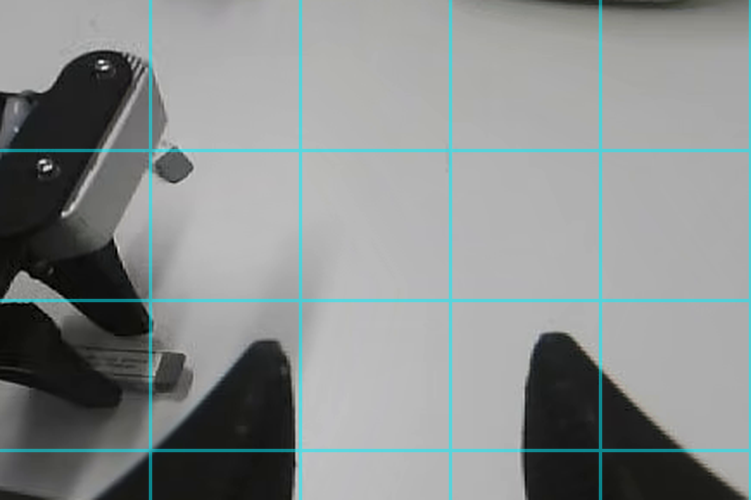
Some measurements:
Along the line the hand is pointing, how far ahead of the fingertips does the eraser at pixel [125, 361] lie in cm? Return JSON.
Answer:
{"estimate_cm": 20.3}
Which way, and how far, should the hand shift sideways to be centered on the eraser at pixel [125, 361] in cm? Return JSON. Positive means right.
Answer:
{"right_cm": -11.6}
